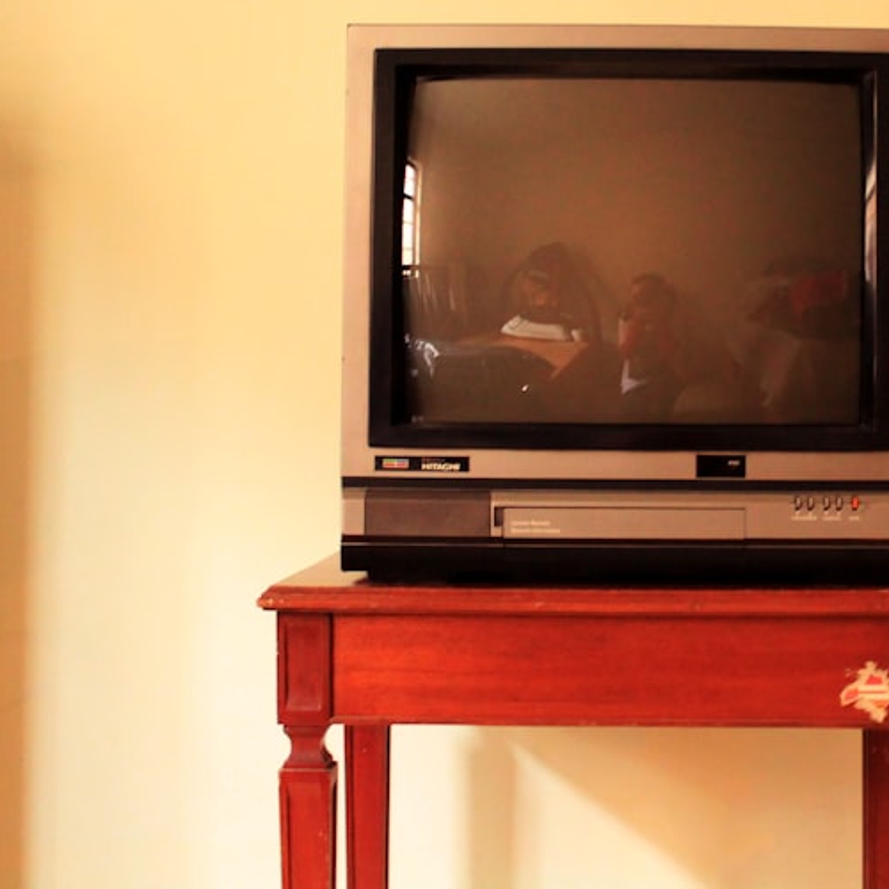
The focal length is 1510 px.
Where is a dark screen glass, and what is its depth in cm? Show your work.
Location: (632, 251)
Edge pixels: (400, 251), (866, 248)
Size in pixels = sqrt((866 - 400)**2 + (251 - 248)**2) = 466 px
Actual size ~ 41.1 cm
Distance = focal length * actual size / size in pixels = 1510 * 41.1 / 466 = 133.2 cm
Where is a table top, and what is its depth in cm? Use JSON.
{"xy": [616, 598], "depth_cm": 125.4}
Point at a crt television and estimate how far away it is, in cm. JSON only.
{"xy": [630, 303], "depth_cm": 132.8}
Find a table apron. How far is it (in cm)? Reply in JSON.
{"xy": [640, 669], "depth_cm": 125.1}
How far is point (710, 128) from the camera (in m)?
1.35
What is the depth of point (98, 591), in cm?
166.6
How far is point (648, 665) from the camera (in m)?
1.25
